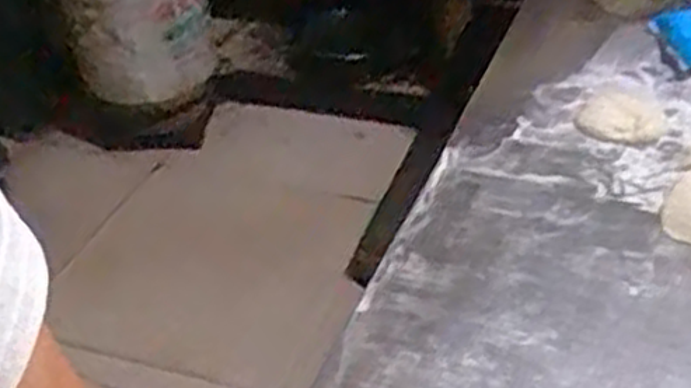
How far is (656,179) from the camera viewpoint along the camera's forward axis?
0.924 meters

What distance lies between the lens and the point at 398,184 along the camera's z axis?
232.8cm

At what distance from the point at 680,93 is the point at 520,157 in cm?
18.5

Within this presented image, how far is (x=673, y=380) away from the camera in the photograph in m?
0.744

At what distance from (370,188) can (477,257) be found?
4.896 ft

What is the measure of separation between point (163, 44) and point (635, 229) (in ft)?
5.564

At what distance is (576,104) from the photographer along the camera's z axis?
1.047 metres

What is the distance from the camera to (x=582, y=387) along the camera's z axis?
737mm

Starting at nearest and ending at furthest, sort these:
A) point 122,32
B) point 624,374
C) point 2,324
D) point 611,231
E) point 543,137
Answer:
point 2,324
point 624,374
point 611,231
point 543,137
point 122,32

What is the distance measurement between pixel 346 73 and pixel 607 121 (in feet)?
5.235

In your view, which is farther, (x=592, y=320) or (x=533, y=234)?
(x=533, y=234)

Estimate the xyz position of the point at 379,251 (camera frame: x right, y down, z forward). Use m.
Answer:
(0.077, 0.132, 2.259)

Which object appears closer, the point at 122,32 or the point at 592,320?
the point at 592,320

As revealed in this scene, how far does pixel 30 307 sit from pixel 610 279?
1.964ft

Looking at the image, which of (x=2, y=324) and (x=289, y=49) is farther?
(x=289, y=49)

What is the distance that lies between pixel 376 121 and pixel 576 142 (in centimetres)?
147.2

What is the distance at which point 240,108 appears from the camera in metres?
2.531

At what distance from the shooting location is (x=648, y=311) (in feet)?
2.611

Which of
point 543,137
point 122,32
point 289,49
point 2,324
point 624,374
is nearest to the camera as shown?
point 2,324

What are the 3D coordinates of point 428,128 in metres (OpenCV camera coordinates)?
(0.193, -0.153, 2.301)

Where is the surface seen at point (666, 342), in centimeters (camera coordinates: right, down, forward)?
(25.4, 11.8, 77.2)

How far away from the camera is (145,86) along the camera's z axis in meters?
2.451

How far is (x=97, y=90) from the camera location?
252.1cm
